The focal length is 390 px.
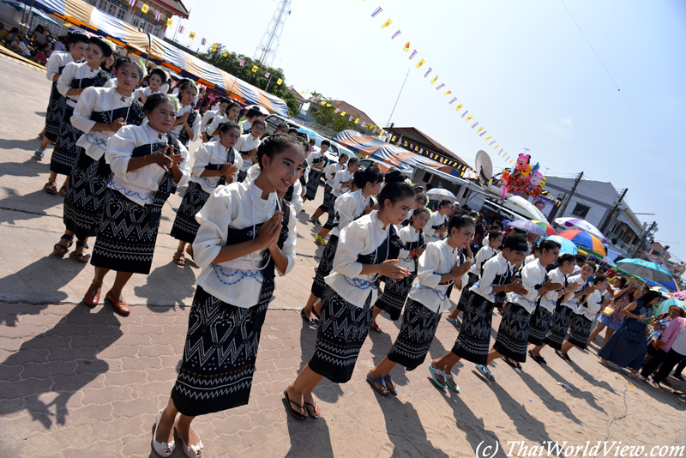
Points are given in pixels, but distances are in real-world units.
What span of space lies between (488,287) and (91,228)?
13.4 ft

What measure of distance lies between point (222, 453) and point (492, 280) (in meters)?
3.17

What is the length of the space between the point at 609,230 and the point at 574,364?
36.7m

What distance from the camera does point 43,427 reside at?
7.13 feet

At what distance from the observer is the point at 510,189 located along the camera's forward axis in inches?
846

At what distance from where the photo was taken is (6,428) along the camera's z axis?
2.08 m

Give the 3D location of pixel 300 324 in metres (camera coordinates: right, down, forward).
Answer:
(-0.52, 1.16, 4.73)

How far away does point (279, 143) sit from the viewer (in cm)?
219

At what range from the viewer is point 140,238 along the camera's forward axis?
326 cm

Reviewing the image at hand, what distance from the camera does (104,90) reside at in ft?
12.3

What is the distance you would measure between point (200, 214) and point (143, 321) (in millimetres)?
1949

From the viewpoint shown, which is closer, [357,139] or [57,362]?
[57,362]

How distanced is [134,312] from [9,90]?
10.2 meters

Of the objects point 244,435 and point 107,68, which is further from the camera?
point 107,68

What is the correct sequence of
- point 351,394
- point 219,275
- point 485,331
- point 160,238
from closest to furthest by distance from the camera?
1. point 219,275
2. point 351,394
3. point 485,331
4. point 160,238

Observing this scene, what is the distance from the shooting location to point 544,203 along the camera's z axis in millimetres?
27594

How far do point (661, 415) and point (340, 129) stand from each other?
37.9 metres

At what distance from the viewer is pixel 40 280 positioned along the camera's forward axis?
3.41 m

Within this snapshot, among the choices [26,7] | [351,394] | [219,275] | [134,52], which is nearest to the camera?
[219,275]

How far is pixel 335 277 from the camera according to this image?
313cm

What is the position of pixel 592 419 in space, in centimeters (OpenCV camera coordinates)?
(354, 271, 553)

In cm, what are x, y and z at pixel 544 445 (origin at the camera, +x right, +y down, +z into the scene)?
(227, 244, 438)

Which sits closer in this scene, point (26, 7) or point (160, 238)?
point (160, 238)
